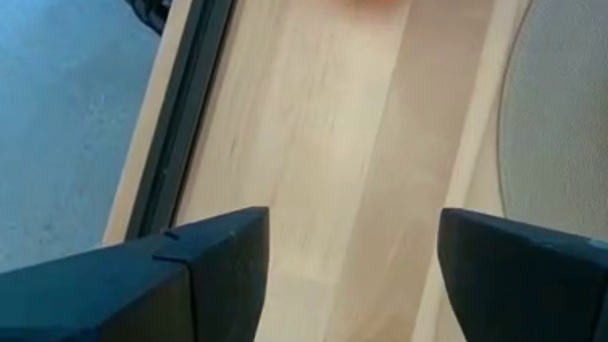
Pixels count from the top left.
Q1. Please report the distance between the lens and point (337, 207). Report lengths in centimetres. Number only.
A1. 29.6

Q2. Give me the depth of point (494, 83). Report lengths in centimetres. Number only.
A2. 29.4

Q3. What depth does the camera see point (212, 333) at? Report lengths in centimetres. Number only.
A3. 7.5

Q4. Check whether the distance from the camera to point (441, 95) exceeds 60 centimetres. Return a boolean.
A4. False

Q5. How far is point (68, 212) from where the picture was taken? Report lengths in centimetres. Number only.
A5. 100.1

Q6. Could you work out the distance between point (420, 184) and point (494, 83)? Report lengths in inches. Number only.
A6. 2.8

